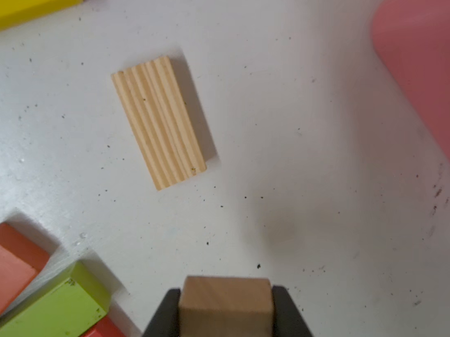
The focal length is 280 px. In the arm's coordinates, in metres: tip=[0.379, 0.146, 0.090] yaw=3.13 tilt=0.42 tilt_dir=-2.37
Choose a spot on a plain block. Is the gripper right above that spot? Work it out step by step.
Plain block: pixel (226, 334)
Going straight down, the gripper lands at: (223, 305)
Offset right in the image ≈ -0.004 m
Offset up in the image ≈ 0.002 m
Image right, in the arm's axes = (cos(yaw), sin(yaw)) = (cos(3.13), sin(3.13)) = (-1.000, 0.012)
Image up, in the arm's axes = (-sin(yaw), cos(yaw)) = (-0.012, -1.000)
Move = offset right × image right + offset up × image up = -0.004 × (-1.000, 0.012) + 0.002 × (-0.012, -1.000) = (0.004, -0.002) m
Goal = tip + move = (0.379, 0.146) + (0.004, -0.002) = (0.383, 0.144) m
Length of the move = √(0.004² + (-0.002)²) = 0.004 m
Lined up (within 0.02 m)? 0.004 < 0.02, so yes
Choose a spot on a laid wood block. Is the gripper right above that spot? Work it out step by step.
Laid wood block: pixel (159, 123)
Going straight down, the gripper lands at: (223, 305)
Offset right in the image ≈ -0.015 m
Offset up in the image ≈ 0.054 m
Image right, in the arm's axes = (cos(yaw), sin(yaw)) = (cos(3.13), sin(3.13)) = (-1.000, 0.012)
Image up, in the arm's axes = (-sin(yaw), cos(yaw)) = (-0.012, -1.000)
Move = offset right × image right + offset up × image up = -0.015 × (-1.000, 0.012) + 0.054 × (-0.012, -1.000) = (0.014, -0.054) m
Goal = tip + move = (0.379, 0.146) + (0.014, -0.054) = (0.393, 0.092) m
Length of the move = √(0.014² + (-0.054)²) = 0.056 m
Lined up (within 0.02 m)? 0.056 ≥ 0.02, so no
